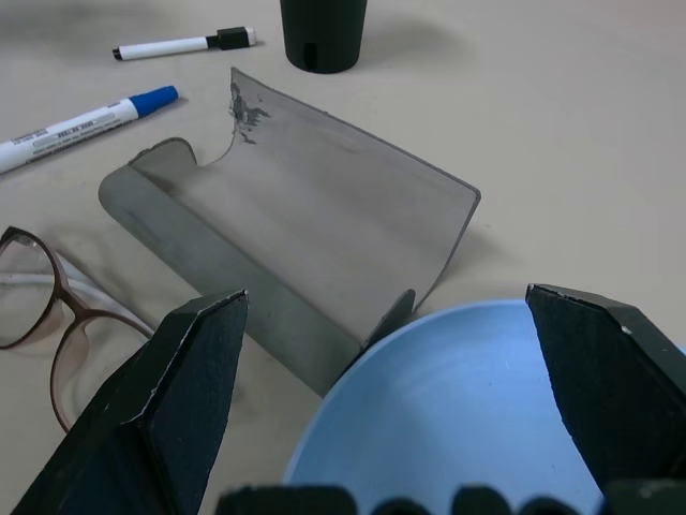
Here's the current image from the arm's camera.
Operator: Does the surface at (x=190, y=447) or the surface at (x=87, y=126) sit farther from the camera?
Robot: surface at (x=87, y=126)
Operator: At what distance from the camera does the surface at (x=462, y=400) appear in inches? Number only.
Robot: 5.5
Operator: nearer the camera? the surface at (x=288, y=475) or the surface at (x=210, y=406)
Robot: surface at (x=210, y=406)
Operator: What distance separates the surface at (x=580, y=296) from the camera in inches? Number only.
Robot: 3.1
Operator: Tell me the distance from the viewpoint to the surface at (x=116, y=376). Answer in inches. Number only.
Robot: 2.4
Operator: What is the direct line distance between the surface at (x=87, y=126) and the surface at (x=210, y=406) in inches? Number only.
Robot: 7.5
Operator: Any idea how far the surface at (x=288, y=475) is from the surface at (x=116, y=376) in inches? Number only.
Robot: 2.5
